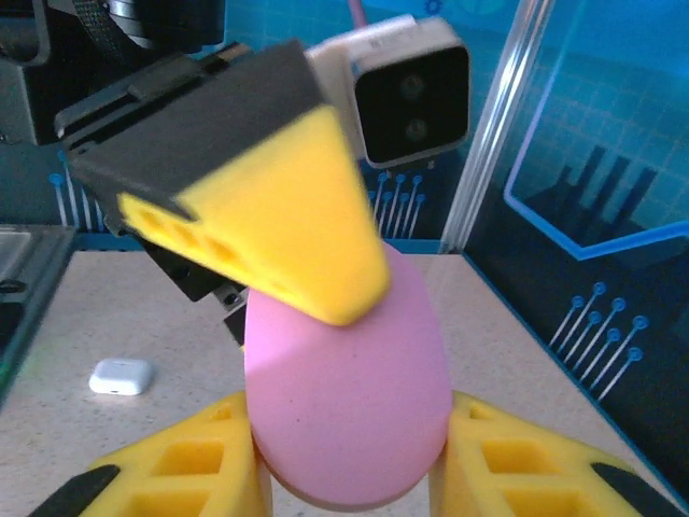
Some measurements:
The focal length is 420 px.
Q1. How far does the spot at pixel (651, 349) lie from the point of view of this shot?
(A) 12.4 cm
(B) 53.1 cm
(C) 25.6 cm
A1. B

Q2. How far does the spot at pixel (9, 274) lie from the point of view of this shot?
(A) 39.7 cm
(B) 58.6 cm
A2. B

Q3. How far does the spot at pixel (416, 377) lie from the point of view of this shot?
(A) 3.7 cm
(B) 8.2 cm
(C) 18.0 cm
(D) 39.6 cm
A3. B

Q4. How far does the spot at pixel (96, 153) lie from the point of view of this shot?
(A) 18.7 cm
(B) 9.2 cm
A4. B

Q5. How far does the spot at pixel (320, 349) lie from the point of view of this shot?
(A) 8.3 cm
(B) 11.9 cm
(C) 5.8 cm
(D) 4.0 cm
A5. A

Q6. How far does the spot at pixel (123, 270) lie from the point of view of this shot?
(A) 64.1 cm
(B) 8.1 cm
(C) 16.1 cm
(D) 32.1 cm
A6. A

